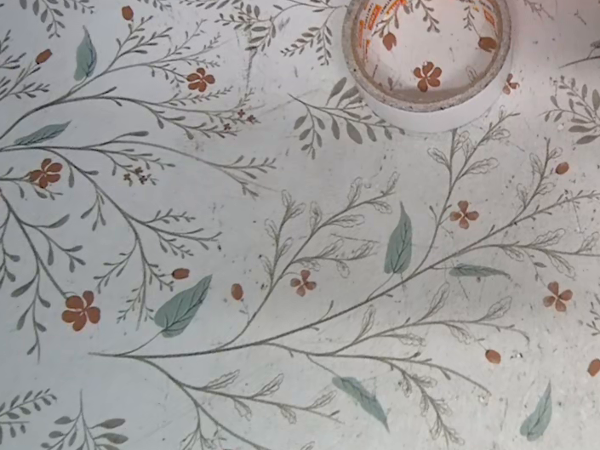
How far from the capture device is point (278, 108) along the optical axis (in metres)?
0.340

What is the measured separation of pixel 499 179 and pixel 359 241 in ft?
0.260

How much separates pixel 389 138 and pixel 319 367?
0.382 ft

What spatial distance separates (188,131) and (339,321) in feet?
0.435

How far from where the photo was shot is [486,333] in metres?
0.273

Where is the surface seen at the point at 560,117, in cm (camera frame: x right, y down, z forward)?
(13.9, -5.4, 28.7)

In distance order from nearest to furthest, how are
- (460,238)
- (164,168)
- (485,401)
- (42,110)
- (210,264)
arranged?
1. (485,401)
2. (460,238)
3. (210,264)
4. (164,168)
5. (42,110)

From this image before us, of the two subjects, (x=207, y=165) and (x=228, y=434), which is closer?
(x=228, y=434)

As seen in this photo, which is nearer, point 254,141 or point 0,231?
point 254,141

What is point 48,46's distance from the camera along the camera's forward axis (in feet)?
1.293

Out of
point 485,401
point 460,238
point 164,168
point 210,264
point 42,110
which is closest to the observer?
point 485,401

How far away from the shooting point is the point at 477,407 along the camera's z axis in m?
0.266

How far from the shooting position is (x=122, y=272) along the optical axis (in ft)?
1.119

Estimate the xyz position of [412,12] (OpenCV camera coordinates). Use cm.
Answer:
(6.5, -11.7, 33.1)

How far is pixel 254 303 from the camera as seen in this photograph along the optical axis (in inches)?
12.38

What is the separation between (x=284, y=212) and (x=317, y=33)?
102 millimetres

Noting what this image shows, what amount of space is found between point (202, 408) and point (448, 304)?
0.410ft

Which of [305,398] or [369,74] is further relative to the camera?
[369,74]

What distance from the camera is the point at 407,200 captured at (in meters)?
0.303

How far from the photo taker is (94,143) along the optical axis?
1.205 ft

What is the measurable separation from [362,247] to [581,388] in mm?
128

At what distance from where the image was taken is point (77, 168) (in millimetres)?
366

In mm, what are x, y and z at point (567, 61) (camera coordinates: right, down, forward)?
(147, -86, 294)
